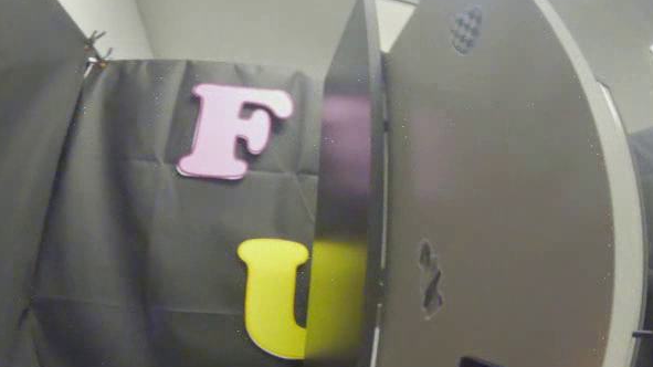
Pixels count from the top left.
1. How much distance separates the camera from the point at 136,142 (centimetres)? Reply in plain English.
The z-distance from the camera to the point at 136,142 is 90.3 cm.
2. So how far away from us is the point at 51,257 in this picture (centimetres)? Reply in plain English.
The distance from the camera to the point at 51,257 is 68.1 cm.
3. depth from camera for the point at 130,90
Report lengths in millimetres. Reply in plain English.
Looking through the camera, the point at 130,90 is about 970 mm away.
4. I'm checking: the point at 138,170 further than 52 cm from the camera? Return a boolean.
true
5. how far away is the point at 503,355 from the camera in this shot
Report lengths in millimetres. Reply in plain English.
Relative to the camera, the point at 503,355 sits at a depth of 175 mm.
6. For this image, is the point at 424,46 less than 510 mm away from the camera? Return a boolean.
true
